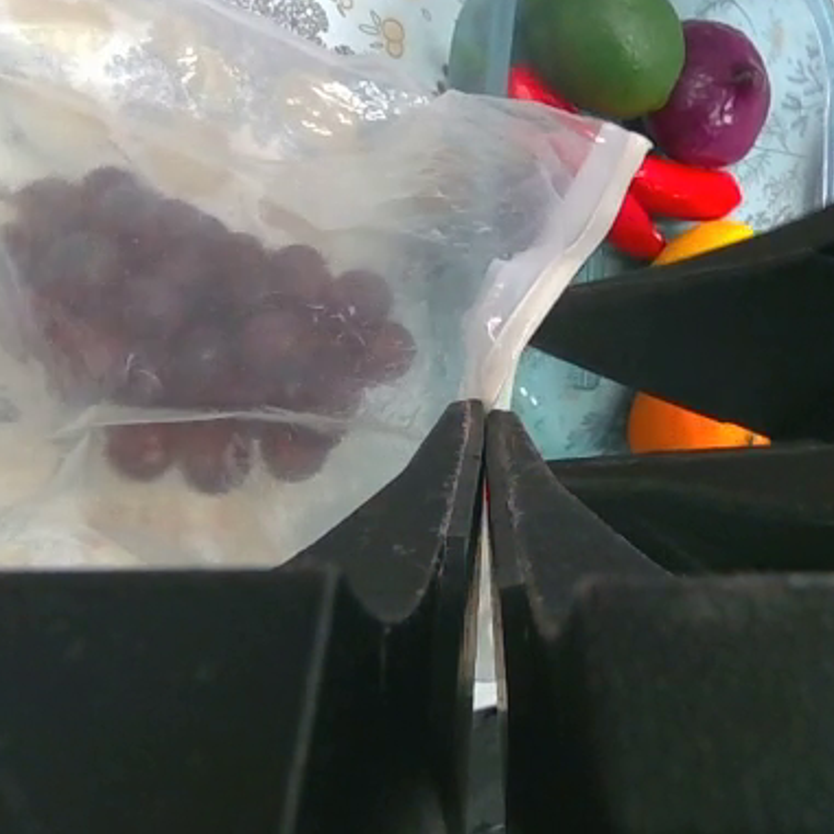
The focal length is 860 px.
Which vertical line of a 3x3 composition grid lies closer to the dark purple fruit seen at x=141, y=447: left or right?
left
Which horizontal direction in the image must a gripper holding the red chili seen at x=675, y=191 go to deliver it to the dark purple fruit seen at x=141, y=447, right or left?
left
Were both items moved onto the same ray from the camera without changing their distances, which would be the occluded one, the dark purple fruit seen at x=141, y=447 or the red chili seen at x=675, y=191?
the red chili
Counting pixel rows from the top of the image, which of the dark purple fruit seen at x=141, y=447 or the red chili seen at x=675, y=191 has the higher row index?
the dark purple fruit
